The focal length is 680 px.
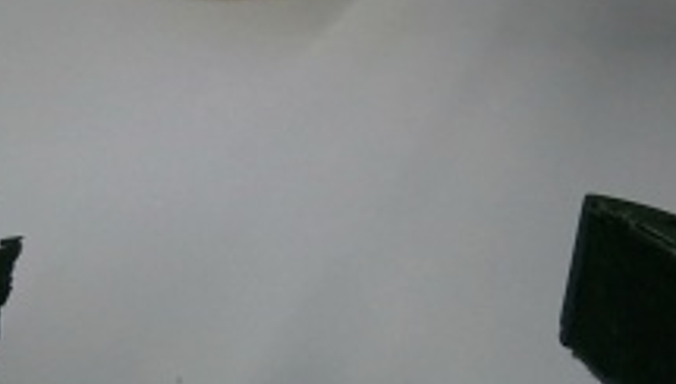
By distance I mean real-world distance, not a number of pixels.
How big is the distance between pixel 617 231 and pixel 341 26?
27.9cm

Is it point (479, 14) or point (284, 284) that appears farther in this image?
point (479, 14)

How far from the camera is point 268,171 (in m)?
0.275

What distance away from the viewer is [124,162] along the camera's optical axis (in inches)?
10.35

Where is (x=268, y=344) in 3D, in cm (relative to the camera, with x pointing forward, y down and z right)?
(22.1, 4.9, -2.3)

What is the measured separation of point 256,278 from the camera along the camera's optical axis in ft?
0.782

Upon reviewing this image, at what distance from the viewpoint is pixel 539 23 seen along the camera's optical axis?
390 millimetres

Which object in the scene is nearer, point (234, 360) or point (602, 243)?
point (602, 243)

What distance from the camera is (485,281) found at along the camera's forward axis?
0.848ft

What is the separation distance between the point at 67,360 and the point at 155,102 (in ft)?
0.421

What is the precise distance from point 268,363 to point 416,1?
0.241 m

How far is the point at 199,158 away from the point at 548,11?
0.231 meters

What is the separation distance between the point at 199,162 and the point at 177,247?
4.4 centimetres

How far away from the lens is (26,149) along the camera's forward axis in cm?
25.8

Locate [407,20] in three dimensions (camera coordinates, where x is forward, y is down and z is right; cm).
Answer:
(37.2, -9.1, 3.5)

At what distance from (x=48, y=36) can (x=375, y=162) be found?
0.167m

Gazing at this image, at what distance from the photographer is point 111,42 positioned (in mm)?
314

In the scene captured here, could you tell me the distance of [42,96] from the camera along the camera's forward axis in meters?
0.280

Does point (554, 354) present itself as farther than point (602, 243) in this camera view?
Yes

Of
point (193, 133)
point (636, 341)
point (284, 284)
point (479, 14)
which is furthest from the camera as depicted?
point (479, 14)

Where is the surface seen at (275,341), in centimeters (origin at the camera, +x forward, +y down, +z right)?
(22.3, 4.9, -2.1)

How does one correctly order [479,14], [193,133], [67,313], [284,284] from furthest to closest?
1. [479,14]
2. [193,133]
3. [284,284]
4. [67,313]

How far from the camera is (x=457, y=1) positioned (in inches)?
15.53
